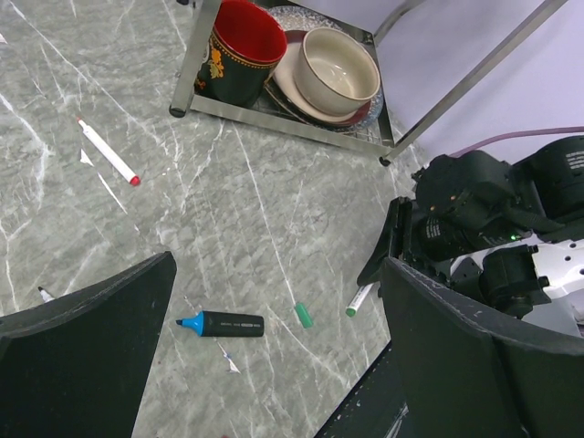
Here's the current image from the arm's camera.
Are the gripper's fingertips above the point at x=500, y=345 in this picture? Yes.
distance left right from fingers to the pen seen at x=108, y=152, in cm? Left: 22.1 centimetres.
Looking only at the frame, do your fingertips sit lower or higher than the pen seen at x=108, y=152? Lower.
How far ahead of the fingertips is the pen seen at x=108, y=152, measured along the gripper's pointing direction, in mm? 257 millimetres.
